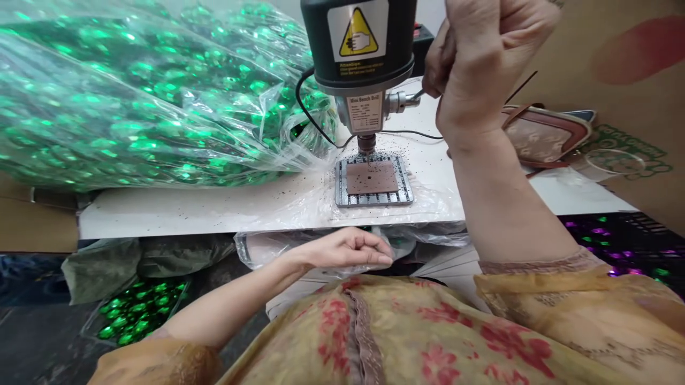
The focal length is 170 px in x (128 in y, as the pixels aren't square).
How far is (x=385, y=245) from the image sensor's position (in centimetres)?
22.1

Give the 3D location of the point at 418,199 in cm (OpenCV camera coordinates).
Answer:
(17.3, 2.2, 36.9)

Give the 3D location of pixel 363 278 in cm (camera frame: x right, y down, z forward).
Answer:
(4.6, 22.9, 33.8)

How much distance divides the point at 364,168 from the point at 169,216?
0.582m

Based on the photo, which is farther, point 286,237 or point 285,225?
point 286,237

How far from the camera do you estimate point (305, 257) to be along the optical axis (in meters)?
0.215

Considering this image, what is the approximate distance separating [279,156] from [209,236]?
92.2 centimetres

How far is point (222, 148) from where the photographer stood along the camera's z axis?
0.898ft

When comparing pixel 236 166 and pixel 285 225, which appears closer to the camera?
pixel 236 166

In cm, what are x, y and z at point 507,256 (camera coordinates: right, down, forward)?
(18.3, 9.3, 18.3)

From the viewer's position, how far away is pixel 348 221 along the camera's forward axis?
370 millimetres

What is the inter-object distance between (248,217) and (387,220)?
1.113ft

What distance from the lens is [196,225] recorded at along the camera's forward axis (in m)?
0.441

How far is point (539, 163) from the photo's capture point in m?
0.350

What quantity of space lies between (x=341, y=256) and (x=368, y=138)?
0.729 ft

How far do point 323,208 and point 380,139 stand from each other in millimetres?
325

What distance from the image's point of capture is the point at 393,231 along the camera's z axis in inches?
16.44

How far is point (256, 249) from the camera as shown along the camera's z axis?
0.474 meters

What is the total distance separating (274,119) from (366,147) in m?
0.192

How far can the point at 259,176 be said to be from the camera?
1.273 feet
